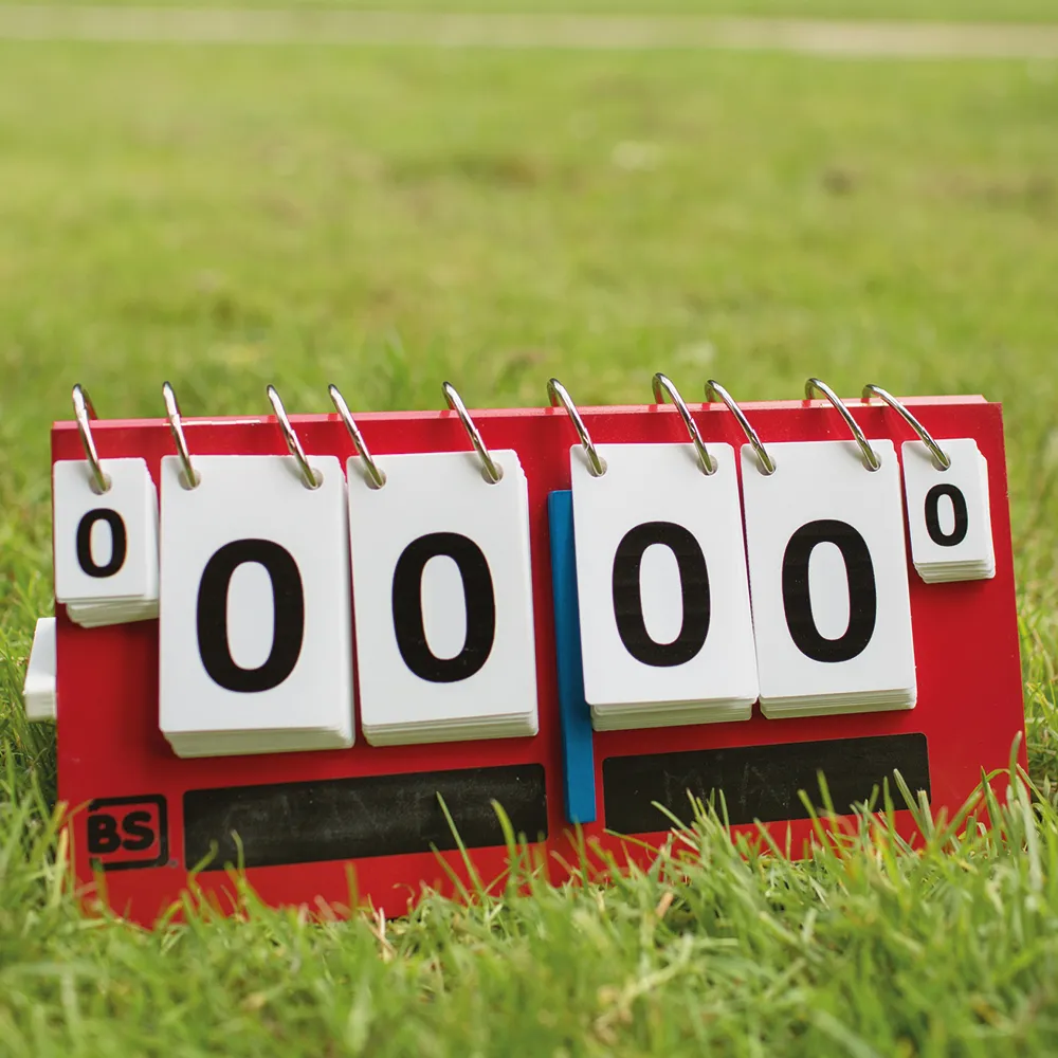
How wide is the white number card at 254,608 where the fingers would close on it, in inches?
Around 2.8 inches across.
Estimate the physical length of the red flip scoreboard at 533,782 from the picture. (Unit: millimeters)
Approximately 380 millimeters.
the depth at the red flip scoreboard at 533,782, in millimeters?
Its depth is about 647 millimeters.
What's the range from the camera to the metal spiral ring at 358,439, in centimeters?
I'd say 63.4 centimeters.
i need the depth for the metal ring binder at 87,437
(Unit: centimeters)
Roughly 62.1 centimeters.
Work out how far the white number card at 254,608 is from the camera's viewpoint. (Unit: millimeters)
It's 627 millimeters away.
